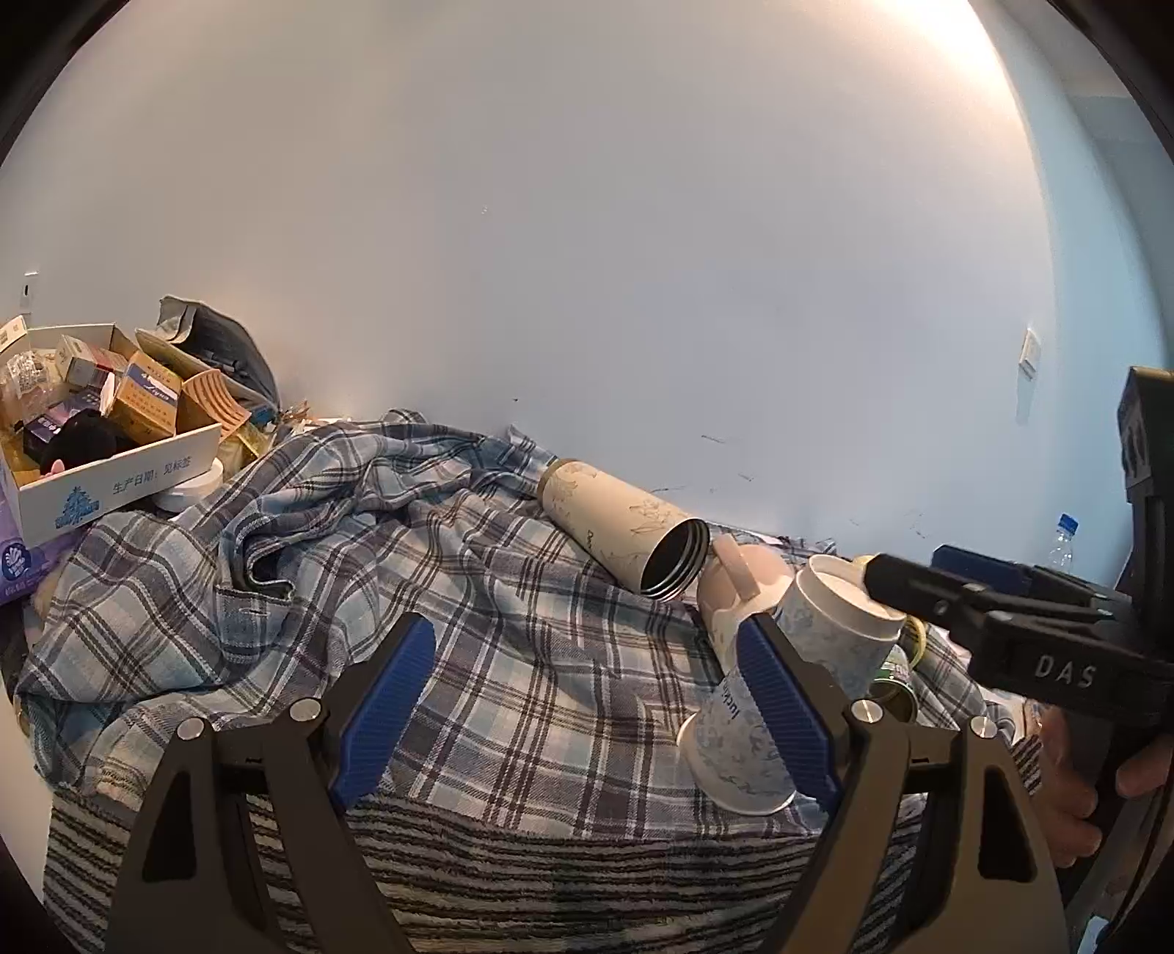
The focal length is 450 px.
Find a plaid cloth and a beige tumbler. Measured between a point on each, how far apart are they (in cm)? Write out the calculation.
Plaid cloth: pixel (564, 684), depth ≈ 26.1 cm
Beige tumbler: pixel (633, 518), depth ≈ 36.8 cm
Offset in the image plane ≈ 11.0 cm
Depth offset = 36.8 − 26.1 = 10.7 cm
Straight-line distance = √(offset in the image plane² + depth offset²) = √(11.0² + 10.7²) = 15.3 cm
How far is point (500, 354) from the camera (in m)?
0.51
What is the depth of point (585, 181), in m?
0.43
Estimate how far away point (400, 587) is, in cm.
29.0
